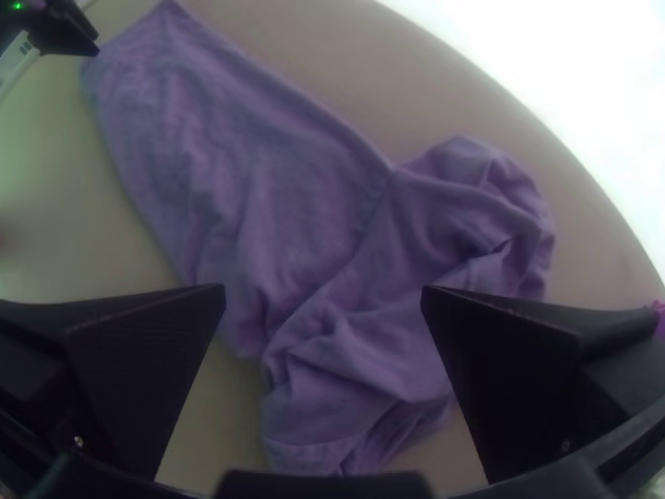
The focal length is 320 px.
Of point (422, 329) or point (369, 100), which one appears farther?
point (369, 100)

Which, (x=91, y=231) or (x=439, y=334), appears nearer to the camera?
(x=439, y=334)

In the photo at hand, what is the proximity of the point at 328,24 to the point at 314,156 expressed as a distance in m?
0.176

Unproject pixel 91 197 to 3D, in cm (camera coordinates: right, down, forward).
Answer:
(-25.1, -4.6, 25.8)

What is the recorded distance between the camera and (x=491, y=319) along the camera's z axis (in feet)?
0.218

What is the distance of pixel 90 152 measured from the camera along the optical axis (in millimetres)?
268

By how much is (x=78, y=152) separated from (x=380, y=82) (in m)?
0.347

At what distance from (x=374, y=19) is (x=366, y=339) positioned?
0.309 meters

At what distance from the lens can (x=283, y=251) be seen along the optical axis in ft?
0.690

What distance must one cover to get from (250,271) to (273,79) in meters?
0.173

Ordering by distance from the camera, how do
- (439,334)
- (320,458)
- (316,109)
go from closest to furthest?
(439,334) < (320,458) < (316,109)

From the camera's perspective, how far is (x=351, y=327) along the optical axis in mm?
193

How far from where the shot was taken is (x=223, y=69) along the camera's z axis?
0.259m

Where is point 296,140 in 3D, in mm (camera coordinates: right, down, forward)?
(-27, -80, 226)

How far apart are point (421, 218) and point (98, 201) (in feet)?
0.992

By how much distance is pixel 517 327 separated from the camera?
5.7 centimetres

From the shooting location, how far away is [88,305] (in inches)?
2.11

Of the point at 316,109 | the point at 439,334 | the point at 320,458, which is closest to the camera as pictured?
the point at 439,334

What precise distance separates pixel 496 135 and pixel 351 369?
0.226 metres

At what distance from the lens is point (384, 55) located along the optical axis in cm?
26.1

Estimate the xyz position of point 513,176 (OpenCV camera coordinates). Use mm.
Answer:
(134, -49, 201)

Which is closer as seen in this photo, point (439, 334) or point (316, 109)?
point (439, 334)

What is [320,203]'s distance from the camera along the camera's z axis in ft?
0.698
